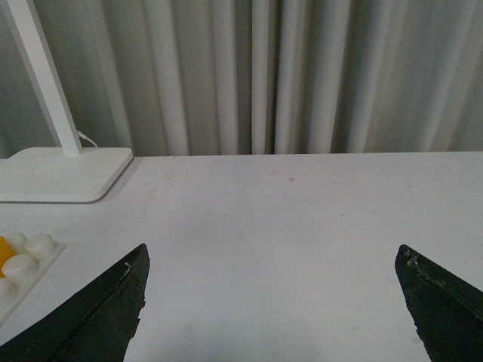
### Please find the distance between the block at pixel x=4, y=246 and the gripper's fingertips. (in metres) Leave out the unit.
0.344

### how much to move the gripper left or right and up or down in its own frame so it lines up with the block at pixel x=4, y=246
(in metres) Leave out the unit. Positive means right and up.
-0.263, -0.148

